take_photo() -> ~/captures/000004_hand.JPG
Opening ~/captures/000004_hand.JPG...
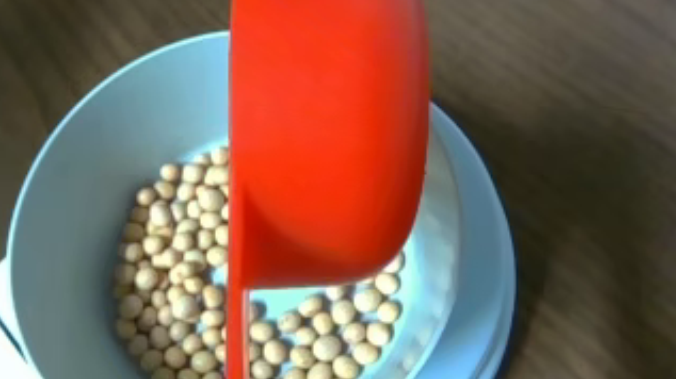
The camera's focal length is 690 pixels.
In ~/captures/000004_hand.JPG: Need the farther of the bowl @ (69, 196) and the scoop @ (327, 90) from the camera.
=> The bowl
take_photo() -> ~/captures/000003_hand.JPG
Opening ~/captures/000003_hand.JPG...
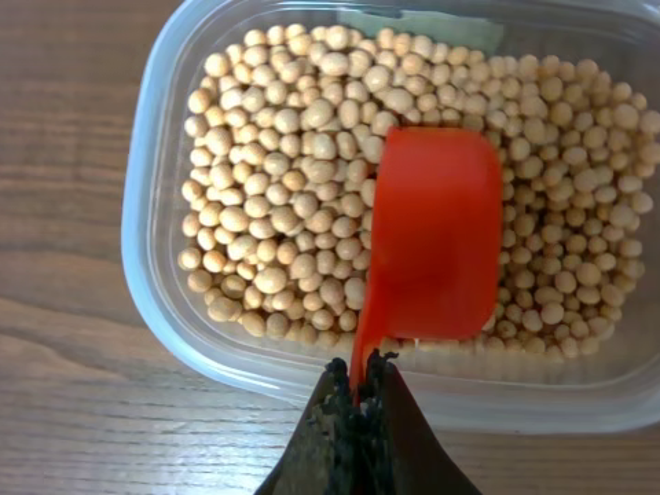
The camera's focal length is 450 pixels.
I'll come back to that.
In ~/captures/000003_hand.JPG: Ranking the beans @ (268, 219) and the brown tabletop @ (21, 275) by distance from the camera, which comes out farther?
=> The brown tabletop
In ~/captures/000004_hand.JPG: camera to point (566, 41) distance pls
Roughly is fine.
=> About 285 millimetres
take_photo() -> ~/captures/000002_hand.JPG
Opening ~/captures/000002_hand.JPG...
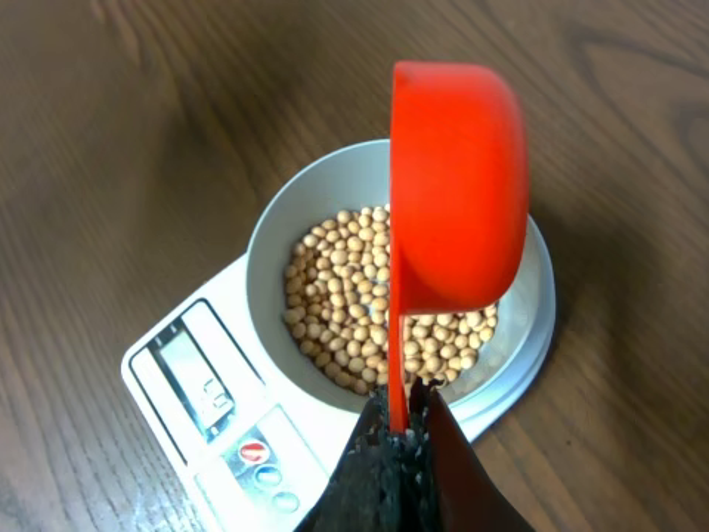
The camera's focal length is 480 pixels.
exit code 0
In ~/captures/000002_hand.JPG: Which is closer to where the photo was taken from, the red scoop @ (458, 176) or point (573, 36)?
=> The red scoop @ (458, 176)
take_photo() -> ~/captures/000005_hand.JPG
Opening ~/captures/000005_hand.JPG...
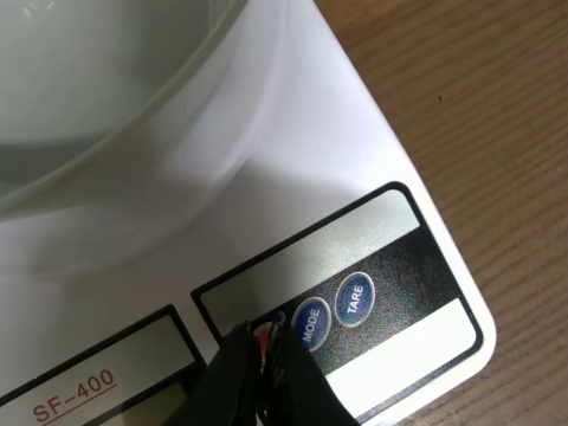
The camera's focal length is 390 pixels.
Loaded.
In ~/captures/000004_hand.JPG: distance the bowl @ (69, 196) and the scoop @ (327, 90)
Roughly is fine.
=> About 122 millimetres
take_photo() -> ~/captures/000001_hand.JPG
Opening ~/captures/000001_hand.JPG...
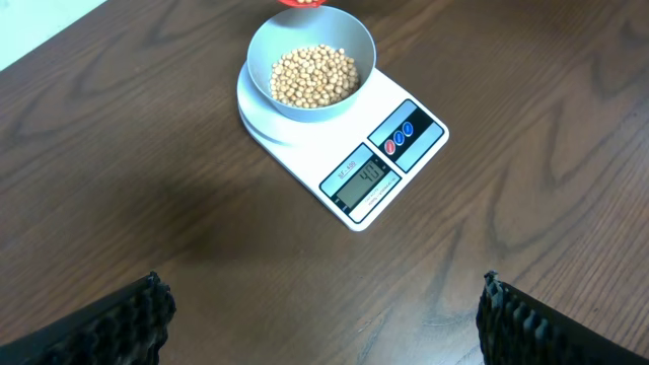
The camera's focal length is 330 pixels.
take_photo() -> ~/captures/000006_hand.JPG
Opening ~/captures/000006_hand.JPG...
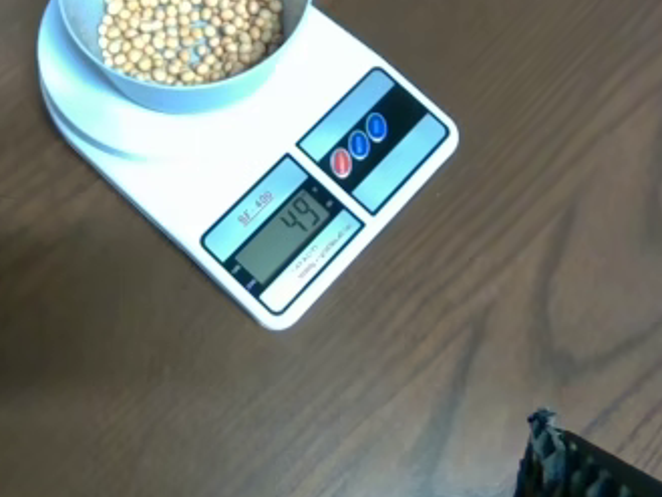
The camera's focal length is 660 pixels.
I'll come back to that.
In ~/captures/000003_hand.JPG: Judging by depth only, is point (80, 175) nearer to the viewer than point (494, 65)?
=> No
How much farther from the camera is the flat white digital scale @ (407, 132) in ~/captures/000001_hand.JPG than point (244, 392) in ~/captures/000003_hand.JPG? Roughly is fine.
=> 161 millimetres
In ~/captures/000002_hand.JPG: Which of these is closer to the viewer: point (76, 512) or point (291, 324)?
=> Point (291, 324)
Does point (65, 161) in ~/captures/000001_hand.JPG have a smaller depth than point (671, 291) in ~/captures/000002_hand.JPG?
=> No
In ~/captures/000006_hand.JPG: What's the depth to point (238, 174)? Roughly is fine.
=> About 335 millimetres
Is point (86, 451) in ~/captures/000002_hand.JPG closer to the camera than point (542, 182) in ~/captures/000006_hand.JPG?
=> Yes
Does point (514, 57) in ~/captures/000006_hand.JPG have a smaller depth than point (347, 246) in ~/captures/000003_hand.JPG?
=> No
